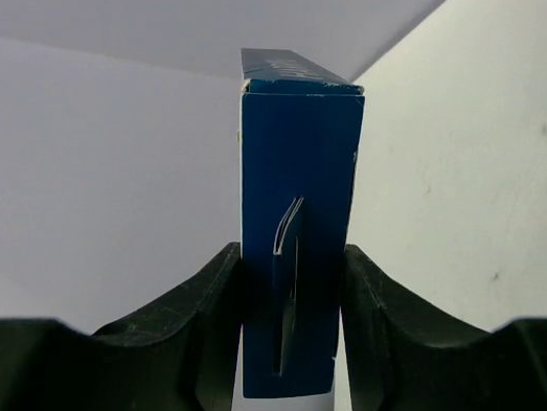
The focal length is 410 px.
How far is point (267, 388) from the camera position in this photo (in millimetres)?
145

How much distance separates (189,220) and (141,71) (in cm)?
31.4

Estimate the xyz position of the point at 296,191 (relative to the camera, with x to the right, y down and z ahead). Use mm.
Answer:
(7, -4, 118)

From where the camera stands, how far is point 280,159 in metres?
0.114

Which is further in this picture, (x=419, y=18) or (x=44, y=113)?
(x=44, y=113)

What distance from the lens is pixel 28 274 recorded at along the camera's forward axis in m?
0.703

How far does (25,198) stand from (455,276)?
2.285 ft

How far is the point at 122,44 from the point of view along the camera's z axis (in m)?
0.777

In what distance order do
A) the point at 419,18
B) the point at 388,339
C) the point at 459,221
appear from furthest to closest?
the point at 419,18 → the point at 459,221 → the point at 388,339

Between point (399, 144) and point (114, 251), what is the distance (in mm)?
531

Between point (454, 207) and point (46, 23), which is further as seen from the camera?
point (46, 23)

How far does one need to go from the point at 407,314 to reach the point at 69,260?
0.752 m

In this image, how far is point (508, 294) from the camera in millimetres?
439

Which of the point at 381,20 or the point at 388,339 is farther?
the point at 381,20

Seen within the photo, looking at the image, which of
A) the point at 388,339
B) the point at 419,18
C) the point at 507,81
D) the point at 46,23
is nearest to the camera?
the point at 388,339

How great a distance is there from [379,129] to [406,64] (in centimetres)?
12.1

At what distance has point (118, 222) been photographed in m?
0.763

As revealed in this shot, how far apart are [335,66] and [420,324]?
0.808 metres

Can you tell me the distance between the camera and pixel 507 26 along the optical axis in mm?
477

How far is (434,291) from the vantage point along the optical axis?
553 millimetres

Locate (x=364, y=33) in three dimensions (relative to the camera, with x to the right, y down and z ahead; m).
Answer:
(0.160, -0.301, 0.707)

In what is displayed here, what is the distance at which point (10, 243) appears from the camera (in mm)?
703

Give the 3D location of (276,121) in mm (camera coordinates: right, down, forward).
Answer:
(1, -22, 110)
